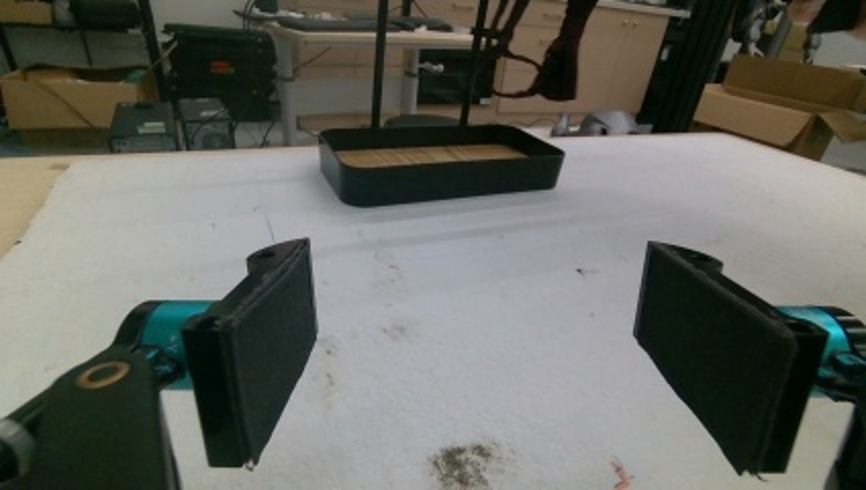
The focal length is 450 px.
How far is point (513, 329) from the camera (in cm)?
22.3
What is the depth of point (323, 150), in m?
0.353
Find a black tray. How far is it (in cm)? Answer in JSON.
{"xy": [521, 162], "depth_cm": 36.2}
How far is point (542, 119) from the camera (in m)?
2.866
